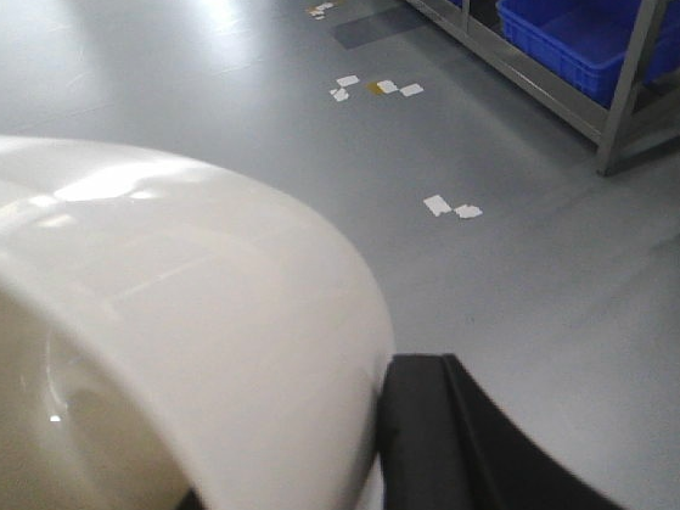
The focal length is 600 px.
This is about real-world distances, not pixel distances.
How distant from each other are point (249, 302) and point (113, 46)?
2.400 m

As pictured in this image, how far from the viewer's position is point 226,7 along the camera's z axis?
2.340 metres

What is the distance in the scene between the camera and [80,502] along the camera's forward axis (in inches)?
6.58

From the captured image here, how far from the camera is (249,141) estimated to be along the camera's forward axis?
1763 millimetres

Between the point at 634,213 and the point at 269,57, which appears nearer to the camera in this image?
the point at 634,213

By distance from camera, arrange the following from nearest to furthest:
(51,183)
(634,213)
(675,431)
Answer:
(51,183) → (675,431) → (634,213)

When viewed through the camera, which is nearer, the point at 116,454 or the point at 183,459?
the point at 183,459

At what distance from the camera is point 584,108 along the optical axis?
1.481m

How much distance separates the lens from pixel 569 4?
1726 millimetres

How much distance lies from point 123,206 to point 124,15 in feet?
8.528

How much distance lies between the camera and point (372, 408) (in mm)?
111

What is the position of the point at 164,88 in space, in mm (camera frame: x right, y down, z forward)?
(-581, -555, 1995)

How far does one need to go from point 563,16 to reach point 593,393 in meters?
1.143

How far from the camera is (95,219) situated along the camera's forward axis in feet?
0.305

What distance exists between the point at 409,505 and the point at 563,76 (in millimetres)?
1612

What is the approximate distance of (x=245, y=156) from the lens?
1717mm

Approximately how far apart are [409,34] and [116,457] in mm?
2105

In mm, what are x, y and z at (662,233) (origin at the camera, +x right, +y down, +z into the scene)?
(747, -51, 1377)

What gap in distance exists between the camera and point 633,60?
1.298m

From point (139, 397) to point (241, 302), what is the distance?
0.92 inches

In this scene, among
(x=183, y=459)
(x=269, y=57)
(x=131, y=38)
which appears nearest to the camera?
(x=183, y=459)

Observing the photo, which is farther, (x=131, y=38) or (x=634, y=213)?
(x=131, y=38)

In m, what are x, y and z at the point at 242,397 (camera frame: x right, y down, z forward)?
(-0.014, 0.020, 0.086)
